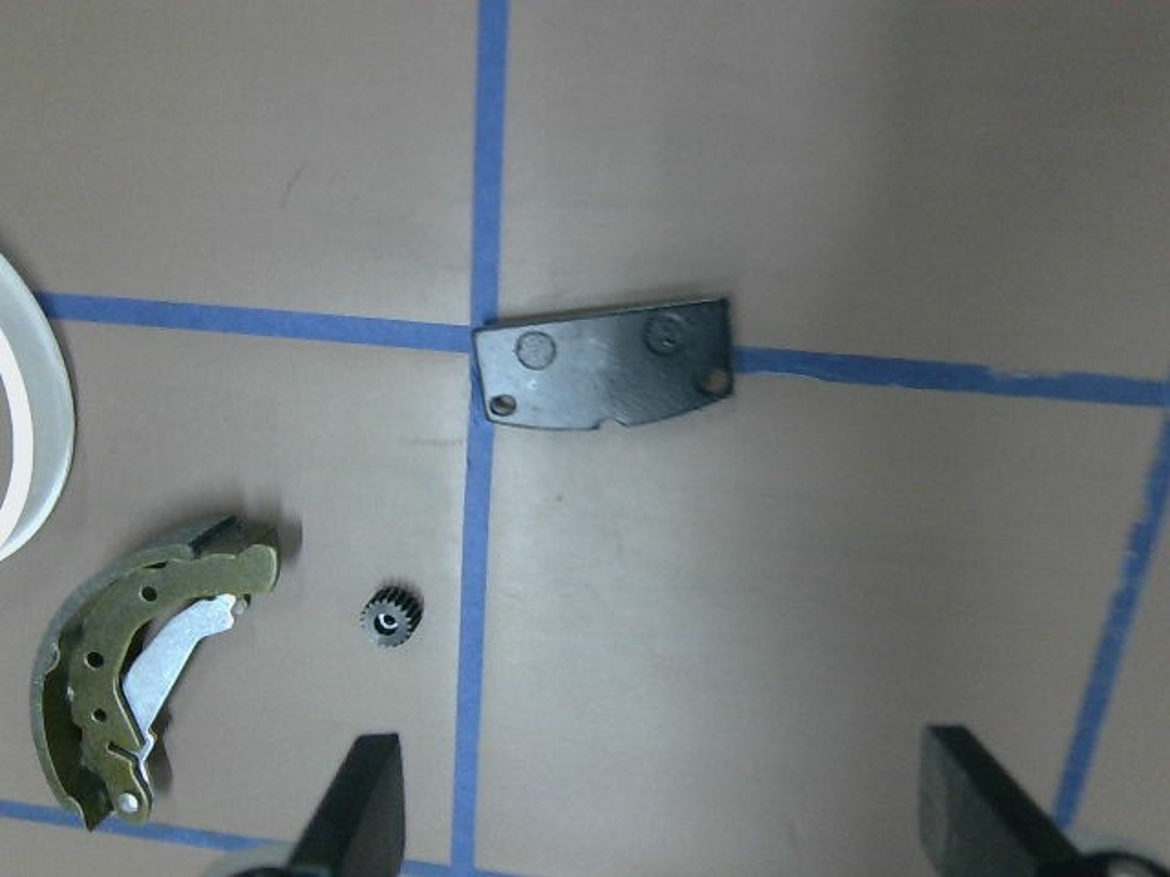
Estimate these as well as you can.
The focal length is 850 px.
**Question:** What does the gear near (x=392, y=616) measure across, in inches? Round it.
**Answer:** Approximately 1 inch.

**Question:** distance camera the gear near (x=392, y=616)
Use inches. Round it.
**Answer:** Approximately 13 inches.

